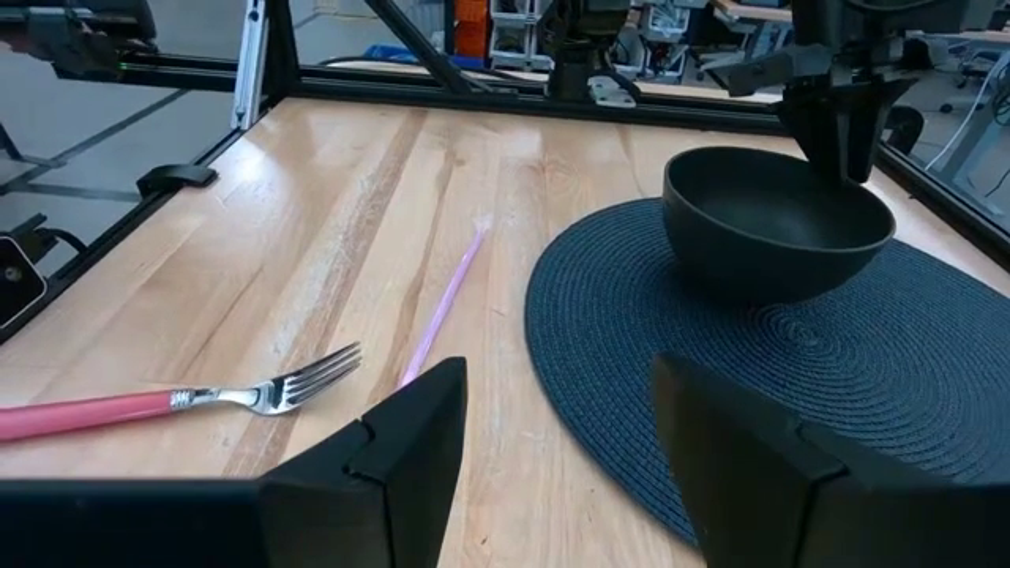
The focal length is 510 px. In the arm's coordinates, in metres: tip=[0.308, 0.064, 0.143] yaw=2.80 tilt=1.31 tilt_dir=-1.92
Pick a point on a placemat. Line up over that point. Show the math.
Placemat: at (881, 357)
Going straight down, the gripper lands: below the picture
Gap right in the picture ≈ 0.242 m
Gap up in the picture ≈ 0.166 m
Picture right, in the arm's axes = (cos(yaw), sin(yaw)) = (cos(2.80), sin(2.80)) = (-0.942, 0.335)
Picture up, in the arm's axes = (-sin(yaw), cos(yaw)) = (-0.335, -0.942)
Move = gap right × picture right + gap up × picture up = 0.242 × (-0.942, 0.335) + 0.166 × (-0.335, -0.942) = (-0.284, -0.075) m
Target = tip + move = (0.308, 0.064) + (-0.284, -0.075) = (0.024, -0.011) m
Distance to move = √((-0.284)² + (-0.075)²) = 0.294 m
Lined up before the move (within 0.02 m)? 0.294 ≥ 0.02, so no
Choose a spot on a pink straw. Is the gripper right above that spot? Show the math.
Pink straw: at (418, 357)
Going straight down, the gripper lands: below the picture
Gap right in the picture ≈ -0.058 m
Gap up in the picture ≈ 0.149 m
Picture right, in the arm's axes = (cos(yaw), sin(yaw)) = (cos(2.80), sin(2.80)) = (-0.942, 0.335)
Picture up, in the arm's axes = (-sin(yaw), cos(yaw)) = (-0.335, -0.942)
Move = gap right × picture right + gap up × picture up = -0.058 × (-0.942, 0.335) + 0.149 × (-0.335, -0.942) = (0.005, -0.160) m
Target = tip + move = (0.308, 0.064) + (0.005, -0.160) = (0.313, -0.096) m
Distance to move = √(0.005² + (-0.160)²) = 0.160 m
Lined up (within 0.02 m)? 0.160 ≥ 0.02, so no
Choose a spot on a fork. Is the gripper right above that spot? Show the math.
Fork: at (281, 393)
Going straight down, the gripper lands: below the picture
Gap right in the picture ≈ -0.129 m
Gap up in the picture ≈ 0.115 m
Picture right, in the arm's axes = (cos(yaw), sin(yaw)) = (cos(2.80), sin(2.80)) = (-0.942, 0.335)
Picture up, in the arm's axes = (-sin(yaw), cos(yaw)) = (-0.335, -0.942)
Move = gap right × picture right + gap up × picture up = -0.129 × (-0.942, 0.335) + 0.115 × (-0.335, -0.942) = (0.083, -0.152) m
Target = tip + move = (0.308, 0.064) + (0.083, -0.152) = (0.391, -0.088) m
Distance to move = √(0.083² + (-0.152)²) = 0.173 m
Lined up (within 0.02 m)? 0.173 ≥ 0.02, so no
